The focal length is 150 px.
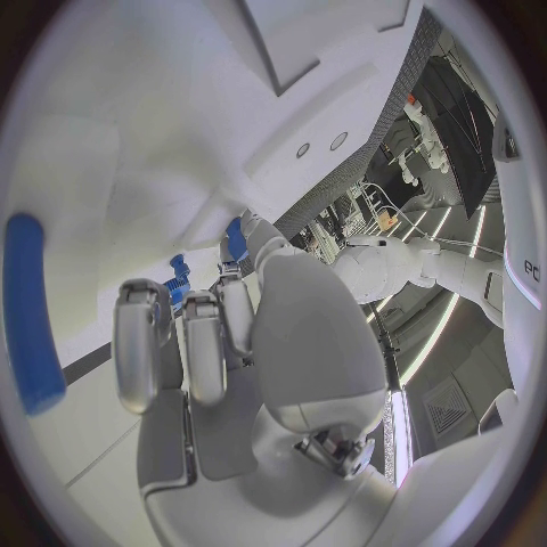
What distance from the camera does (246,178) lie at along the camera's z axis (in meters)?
0.10

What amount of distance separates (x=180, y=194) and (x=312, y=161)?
4.84 inches

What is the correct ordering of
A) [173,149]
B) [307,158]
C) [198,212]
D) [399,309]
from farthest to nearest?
[399,309] > [307,158] > [198,212] > [173,149]

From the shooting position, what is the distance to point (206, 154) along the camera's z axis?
6.3cm

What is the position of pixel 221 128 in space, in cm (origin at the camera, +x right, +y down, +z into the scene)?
(-2.1, -5.2, 5.5)

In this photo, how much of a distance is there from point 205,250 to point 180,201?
0.08 m

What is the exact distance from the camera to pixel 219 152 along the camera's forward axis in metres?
0.07

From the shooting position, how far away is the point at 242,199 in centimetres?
11.9

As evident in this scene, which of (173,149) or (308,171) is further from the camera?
(308,171)

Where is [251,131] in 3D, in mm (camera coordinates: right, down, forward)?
(-9, -59, 67)

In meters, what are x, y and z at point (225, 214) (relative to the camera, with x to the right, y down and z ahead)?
(-0.036, -0.039, 0.120)

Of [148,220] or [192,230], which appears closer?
[148,220]

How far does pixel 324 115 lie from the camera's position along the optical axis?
8.1cm

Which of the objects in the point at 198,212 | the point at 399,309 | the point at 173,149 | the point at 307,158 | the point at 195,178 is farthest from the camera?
the point at 399,309

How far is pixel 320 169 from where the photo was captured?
16.4cm

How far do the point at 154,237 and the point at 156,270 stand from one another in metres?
0.04

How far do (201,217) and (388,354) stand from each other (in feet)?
2.63

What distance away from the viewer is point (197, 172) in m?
0.07

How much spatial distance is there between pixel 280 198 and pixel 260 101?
11.7cm

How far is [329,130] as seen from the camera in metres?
0.10

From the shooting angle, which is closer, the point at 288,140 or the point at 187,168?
the point at 187,168

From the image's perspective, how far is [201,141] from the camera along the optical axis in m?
0.06

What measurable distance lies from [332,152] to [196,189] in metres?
0.14
